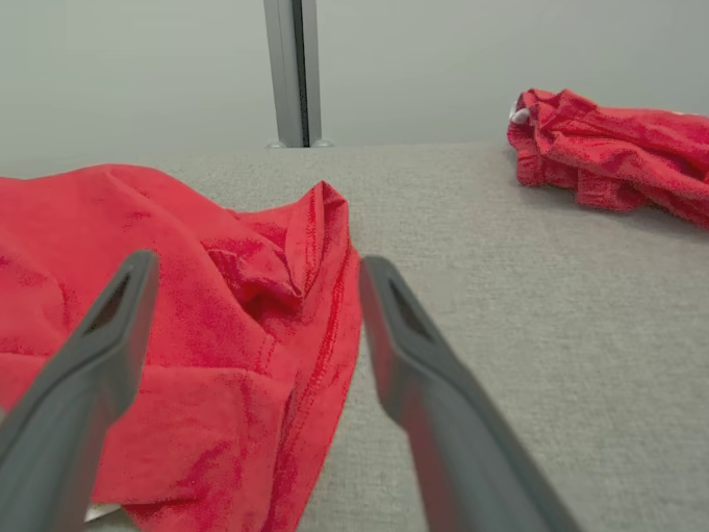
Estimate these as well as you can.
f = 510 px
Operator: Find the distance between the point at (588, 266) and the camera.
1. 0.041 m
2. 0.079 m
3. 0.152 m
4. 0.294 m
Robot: 4.
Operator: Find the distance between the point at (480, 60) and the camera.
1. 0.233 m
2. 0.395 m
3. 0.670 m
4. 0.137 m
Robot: 3.
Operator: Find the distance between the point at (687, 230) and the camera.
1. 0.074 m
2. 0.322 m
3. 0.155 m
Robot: 2.
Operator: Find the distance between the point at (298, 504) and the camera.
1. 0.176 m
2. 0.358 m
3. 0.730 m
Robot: 1.
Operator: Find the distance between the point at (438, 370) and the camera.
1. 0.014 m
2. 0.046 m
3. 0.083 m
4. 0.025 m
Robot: 3.
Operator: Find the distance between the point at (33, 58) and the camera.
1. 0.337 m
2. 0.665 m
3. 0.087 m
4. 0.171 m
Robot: 2.
